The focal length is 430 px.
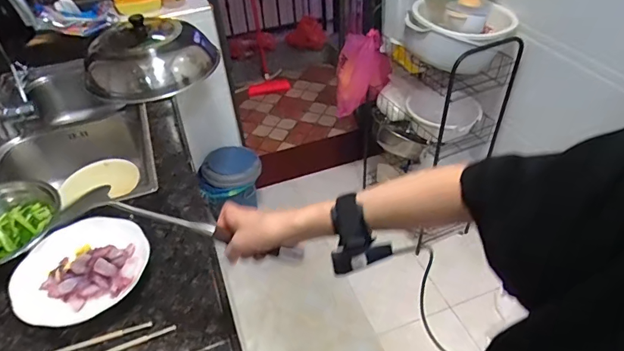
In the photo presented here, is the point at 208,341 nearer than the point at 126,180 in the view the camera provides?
Yes

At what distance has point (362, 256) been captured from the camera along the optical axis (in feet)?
1.572

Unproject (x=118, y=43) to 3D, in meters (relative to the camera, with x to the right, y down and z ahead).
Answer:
(-0.542, -0.370, 1.218)

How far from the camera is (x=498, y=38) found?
4.254ft

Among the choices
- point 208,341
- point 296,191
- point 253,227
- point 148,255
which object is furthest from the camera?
point 296,191

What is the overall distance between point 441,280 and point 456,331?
0.178 meters

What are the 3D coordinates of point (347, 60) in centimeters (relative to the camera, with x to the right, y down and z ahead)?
(13.2, -42.8, 161.3)

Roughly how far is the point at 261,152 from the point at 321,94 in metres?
0.687

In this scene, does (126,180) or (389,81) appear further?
(389,81)

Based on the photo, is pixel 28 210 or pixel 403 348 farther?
pixel 403 348

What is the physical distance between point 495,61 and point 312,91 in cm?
161.5

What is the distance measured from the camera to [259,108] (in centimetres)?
263.6

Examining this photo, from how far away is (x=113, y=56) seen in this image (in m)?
1.186

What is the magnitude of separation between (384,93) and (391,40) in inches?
9.21

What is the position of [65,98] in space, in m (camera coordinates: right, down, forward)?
(-0.753, -0.234, 1.322)

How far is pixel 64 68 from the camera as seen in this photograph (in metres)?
1.316

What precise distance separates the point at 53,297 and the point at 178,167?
0.361m

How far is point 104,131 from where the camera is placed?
1.145 meters

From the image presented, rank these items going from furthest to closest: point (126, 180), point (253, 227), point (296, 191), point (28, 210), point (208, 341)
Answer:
1. point (296, 191)
2. point (126, 180)
3. point (28, 210)
4. point (208, 341)
5. point (253, 227)

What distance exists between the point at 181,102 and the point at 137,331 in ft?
3.705

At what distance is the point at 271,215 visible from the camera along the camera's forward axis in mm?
489

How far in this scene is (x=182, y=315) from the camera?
0.659 metres

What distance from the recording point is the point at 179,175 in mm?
918
